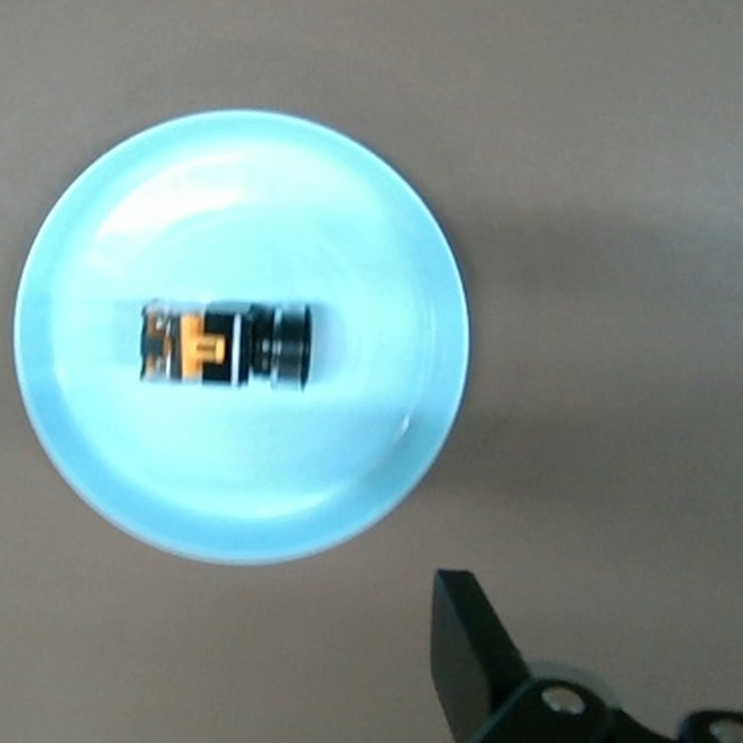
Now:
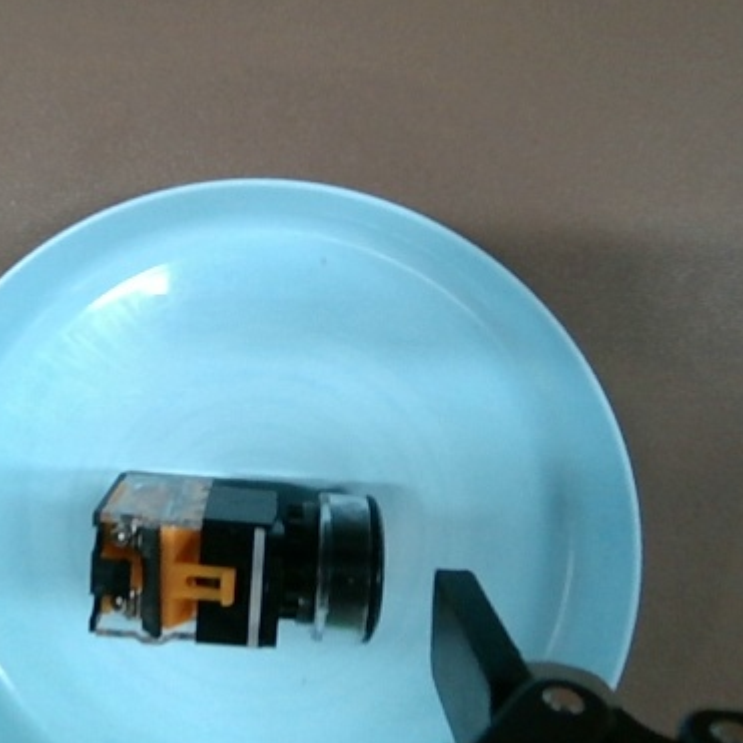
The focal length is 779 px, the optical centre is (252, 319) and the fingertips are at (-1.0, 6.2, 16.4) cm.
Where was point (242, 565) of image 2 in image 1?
[227, 336]
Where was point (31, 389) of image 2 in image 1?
[100, 248]
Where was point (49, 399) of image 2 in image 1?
[111, 254]
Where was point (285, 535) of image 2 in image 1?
[253, 321]
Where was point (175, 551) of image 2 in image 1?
[189, 330]
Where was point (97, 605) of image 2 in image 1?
[144, 364]
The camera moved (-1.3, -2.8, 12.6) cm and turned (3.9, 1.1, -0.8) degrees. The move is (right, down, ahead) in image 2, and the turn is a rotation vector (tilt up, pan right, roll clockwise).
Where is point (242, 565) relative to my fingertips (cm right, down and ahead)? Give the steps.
In image 1: (227, 336)
Lens distortion: small
Without the rotation = (227, 336) rotated by (-3.9, -1.1, 0.8) degrees = (211, 389)
Shift in y = 389 - 565 = -176 px
Pixels from centre = 389 - 319 = 70 px
Depth = (focal length * move down - pixels from centre * move ahead) / shift = (779 * (-2.8) - 70 * 12.6) / (-176) = (-2181.2 - 882) / (-176) = -3063.2 / (-176) = 17.4 cm
Right of the camera = (x - centre x) * depth / focal length = (242 - 252) * 17.4 / 779 = -0.2 cm
Down from the camera = (y - centre y) * depth / focal length = (565 - 319) * 17.4 / 779 = 5.5 cm
Offset = (right, down, depth) - fingertips = (-0.2, 5.5, 17.4) - (-1.0, 6.2, 16.4) = (0.8, -0.7, 1.0) cm
Would closing now pinch that exact spot? maybe
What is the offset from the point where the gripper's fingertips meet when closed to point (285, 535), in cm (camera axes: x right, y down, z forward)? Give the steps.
In image 1: (253, 321)
Lens distortion: small
Without the rotation = (253, 321) rotated by (-3.9, -1.1, 0.8) degrees = (238, 374)
Shift in y = 374 - 535 = -161 px
Pixels from centre = 374 - 319 = 55 px
Depth = (focal length * move down - pixels from centre * move ahead) / shift = (779 * (-2.8) - 55 * 12.6) / (-161) = (-2181.2 - 693) / (-161) = -2874.2 / (-161) = 17.9 cm
Right of the camera = (x - centre x) * depth / focal length = (285 - 252) * 17.9 / 779 = 0.8 cm
Down from the camera = (y - centre y) * depth / focal length = (535 - 319) * 17.9 / 779 = 5.0 cm
Offset = (right, down, depth) - fingertips = (0.8, 5.0, 17.9) - (-1.0, 6.2, 16.4) = (1.8, -1.2, 1.5) cm
Would closing now pinch that exact spot? maybe
